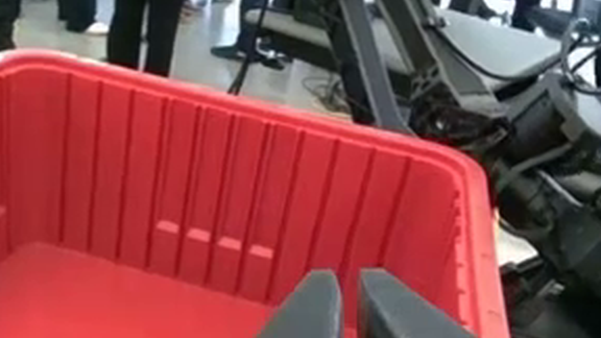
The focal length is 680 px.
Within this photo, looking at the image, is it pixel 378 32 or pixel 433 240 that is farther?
pixel 378 32

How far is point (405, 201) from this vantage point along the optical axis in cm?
59.6

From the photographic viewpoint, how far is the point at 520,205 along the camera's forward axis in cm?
60.4

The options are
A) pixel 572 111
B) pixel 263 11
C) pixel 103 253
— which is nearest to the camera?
pixel 572 111

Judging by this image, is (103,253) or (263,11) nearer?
(103,253)

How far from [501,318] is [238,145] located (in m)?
0.308

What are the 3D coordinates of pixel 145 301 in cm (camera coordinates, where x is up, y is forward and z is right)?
(-12.5, 63.3, -14.7)

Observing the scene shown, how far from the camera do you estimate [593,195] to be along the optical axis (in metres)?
0.593

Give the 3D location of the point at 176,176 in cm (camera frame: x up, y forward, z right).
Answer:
(-0.7, 63.6, -11.8)

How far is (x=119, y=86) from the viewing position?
61.4 centimetres

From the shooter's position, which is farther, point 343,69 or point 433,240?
point 343,69

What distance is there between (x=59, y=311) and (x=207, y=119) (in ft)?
0.709

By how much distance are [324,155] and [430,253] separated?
0.125m

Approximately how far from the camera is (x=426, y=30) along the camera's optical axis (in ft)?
2.168

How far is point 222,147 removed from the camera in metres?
0.616

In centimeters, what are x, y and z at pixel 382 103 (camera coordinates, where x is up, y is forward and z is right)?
(6.9, 71.3, 8.6)

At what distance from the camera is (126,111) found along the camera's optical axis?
621 mm

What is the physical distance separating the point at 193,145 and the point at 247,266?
129 mm

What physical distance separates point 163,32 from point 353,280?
2.526 metres

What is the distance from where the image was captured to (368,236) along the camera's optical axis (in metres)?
0.619

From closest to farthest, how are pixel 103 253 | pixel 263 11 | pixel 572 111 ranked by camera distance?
1. pixel 572 111
2. pixel 103 253
3. pixel 263 11

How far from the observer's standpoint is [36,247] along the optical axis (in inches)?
26.42

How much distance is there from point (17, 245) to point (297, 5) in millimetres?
713
